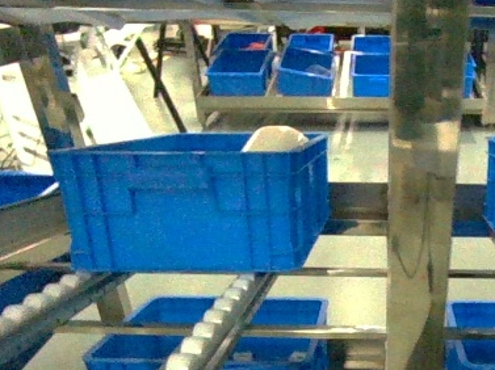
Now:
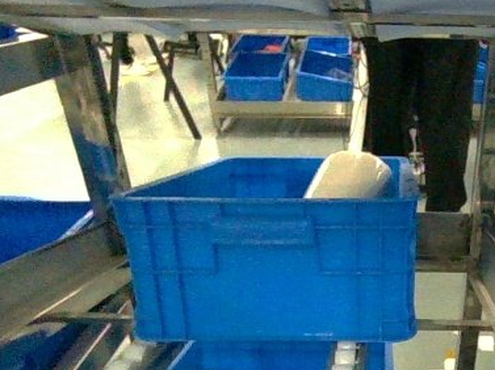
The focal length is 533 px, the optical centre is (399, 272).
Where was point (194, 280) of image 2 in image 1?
[116, 219]
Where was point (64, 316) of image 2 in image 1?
[23, 265]
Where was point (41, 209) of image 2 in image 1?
[13, 182]
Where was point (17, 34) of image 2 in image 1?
out of view
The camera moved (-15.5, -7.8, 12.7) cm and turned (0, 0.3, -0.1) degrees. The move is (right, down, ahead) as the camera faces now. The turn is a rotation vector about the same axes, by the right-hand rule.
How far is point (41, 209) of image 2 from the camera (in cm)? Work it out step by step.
Match in image 1: (13, 182)
Lens distortion: small
Corrected for the turn = (13, 182) rotated by (0, -0.3, 0.1) degrees = (9, 181)
Parallax in x = 9 - 41 = -32 px
Pixels from centre = 9 - 399 = -390 px
Depth = (focal length * move right - pixels from centre * move ahead) / parallax = (533 * (-15.5) - (-390) * 12.7) / (-32) = (-8261.5 - (-4953)) / (-32) = -3308.5 / (-32) = 103.4 cm
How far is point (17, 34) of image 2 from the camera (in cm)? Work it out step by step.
Match in image 1: out of view, so can't triangulate
Estimated depth: about 79.9 cm
